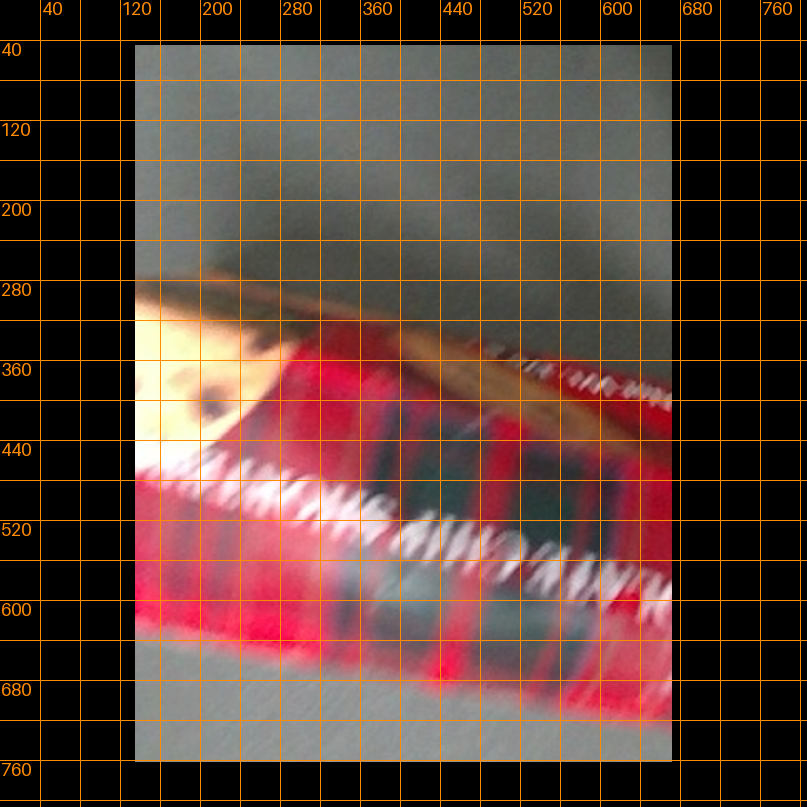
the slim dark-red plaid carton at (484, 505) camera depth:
97 millimeters
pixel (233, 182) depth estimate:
180 millimeters
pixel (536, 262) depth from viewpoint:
179 millimeters
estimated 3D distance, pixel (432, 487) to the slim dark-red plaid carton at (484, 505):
6 millimeters
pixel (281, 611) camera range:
99 millimeters
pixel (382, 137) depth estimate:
178 millimeters
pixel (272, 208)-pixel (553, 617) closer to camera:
pixel (553, 617)
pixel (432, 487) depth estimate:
97 millimeters
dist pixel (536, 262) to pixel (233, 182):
66 millimeters
